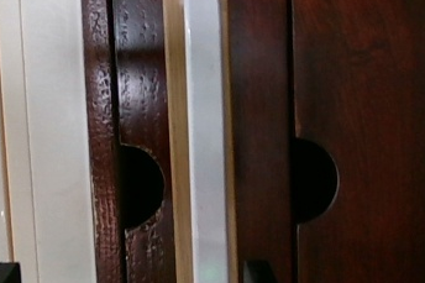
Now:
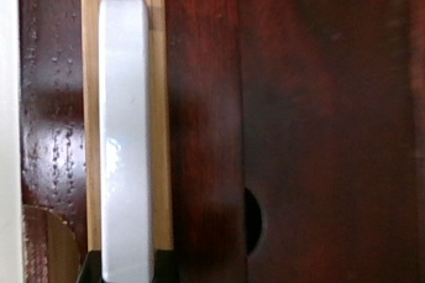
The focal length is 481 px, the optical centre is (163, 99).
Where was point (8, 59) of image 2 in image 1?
[70, 16]
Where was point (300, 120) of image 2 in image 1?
[378, 75]
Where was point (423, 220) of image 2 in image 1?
out of view
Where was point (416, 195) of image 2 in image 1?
out of view
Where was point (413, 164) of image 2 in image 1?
out of view
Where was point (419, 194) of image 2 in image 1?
out of view
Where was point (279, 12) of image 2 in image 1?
out of view
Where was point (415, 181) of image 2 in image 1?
out of view
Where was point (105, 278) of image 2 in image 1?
moved
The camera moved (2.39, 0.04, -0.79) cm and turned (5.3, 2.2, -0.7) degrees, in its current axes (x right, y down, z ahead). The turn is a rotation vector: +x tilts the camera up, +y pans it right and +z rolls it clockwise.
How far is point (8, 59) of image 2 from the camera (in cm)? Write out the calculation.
Same point in image 1: (70, 16)
Lens distortion: small
With the camera's turn undone = (70, 16) rotated by (-5.3, -2.2, 0.7) degrees = (53, 60)
Parallax in x = 53 - 8 = 45 px
Pixels from centre = 53 - 163 = -110 px
Depth = (focal length * move right - pixels from centre * move ahead) / parallax = (481 * 2.39 - (-110) * (-0.79)) / 45 = (1149.59 - 86.9) / 45 = 1062.69 / 45 = 23.6 cm
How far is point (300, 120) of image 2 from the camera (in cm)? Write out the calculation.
Same point in image 1: (378, 75)
Lens distortion: small
With the camera's turn undone = (378, 75) rotated by (-5.3, -2.2, 0.7) degrees = (356, 122)
Parallax in x = 356 - 300 = 56 px
Pixels from centre = 356 - 163 = 193 px
Depth = (focal length * move right - pixels from centre * move ahead) / parallax = (481 * 2.39 - 193 * (-0.79)) / 56 = (1149.59 - (-152.47)) / 56 = 1302.06 / 56 = 23.3 cm
